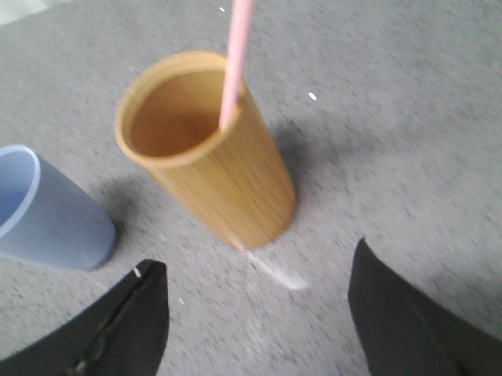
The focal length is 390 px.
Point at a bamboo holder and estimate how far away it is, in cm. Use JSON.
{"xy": [205, 146], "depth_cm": 20.1}
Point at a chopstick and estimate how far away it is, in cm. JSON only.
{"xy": [236, 58], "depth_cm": 18.3}
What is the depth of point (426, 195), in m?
0.284
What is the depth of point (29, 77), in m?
0.560
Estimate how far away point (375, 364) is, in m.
0.096
